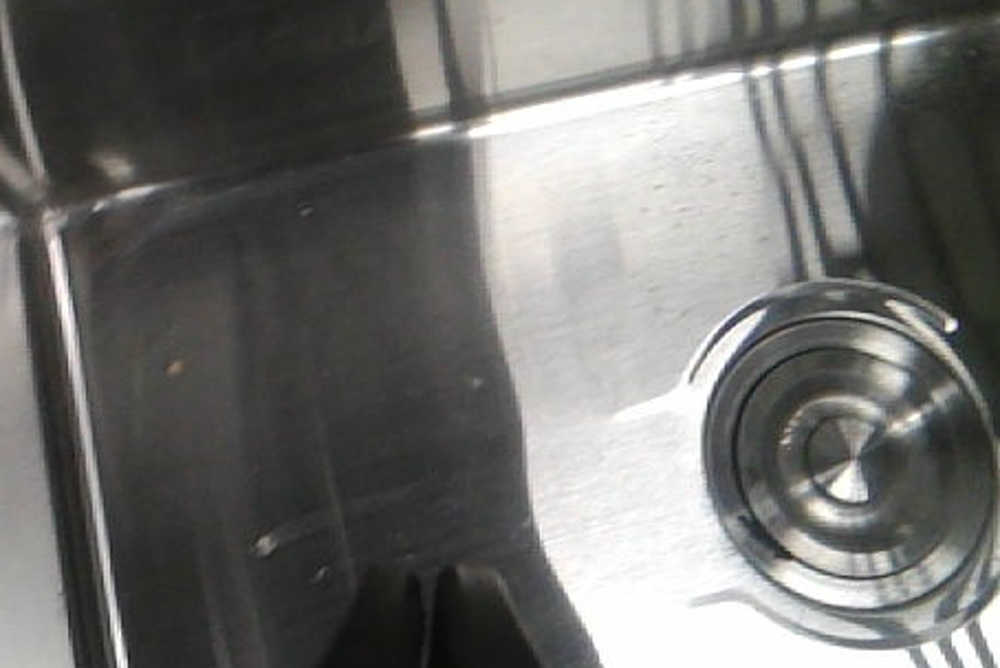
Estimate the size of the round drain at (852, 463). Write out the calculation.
Actual size ≈ 13.6 cm
Opposite edges: (784, 291), (922, 637)
Size in the image = √((922 − 784)² + (637 − 291)²) = 373 px
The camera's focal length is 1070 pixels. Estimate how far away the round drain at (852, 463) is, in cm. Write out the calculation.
Depth = focal length × actual size ÷ size in the image = 1070 × 13.6 ÷ 373 = 39.0 cm
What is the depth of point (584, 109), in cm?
42.6
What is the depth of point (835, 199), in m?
0.429
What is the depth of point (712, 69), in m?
0.432
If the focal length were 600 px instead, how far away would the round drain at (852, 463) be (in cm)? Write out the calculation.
Depth = focal length × actual size ÷ size in the image = 600 × 13.6 ÷ 373 = 21.9 cm
